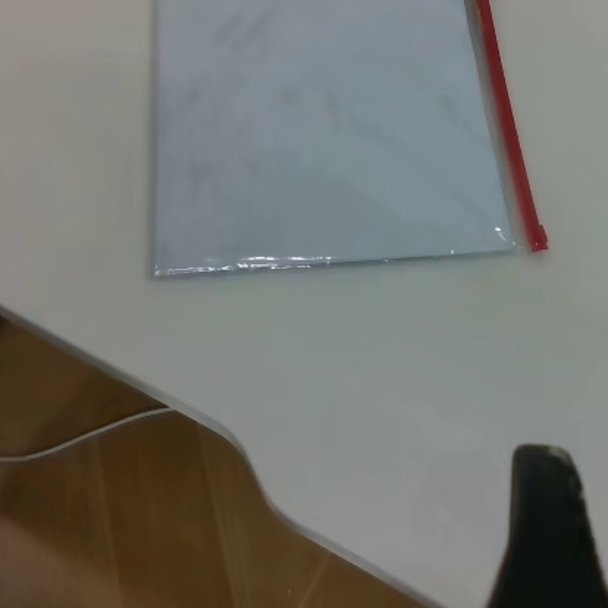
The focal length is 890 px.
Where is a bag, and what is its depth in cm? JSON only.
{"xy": [315, 96], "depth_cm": 59.5}
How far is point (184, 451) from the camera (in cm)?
134.3
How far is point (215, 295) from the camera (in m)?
0.518
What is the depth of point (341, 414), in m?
0.487
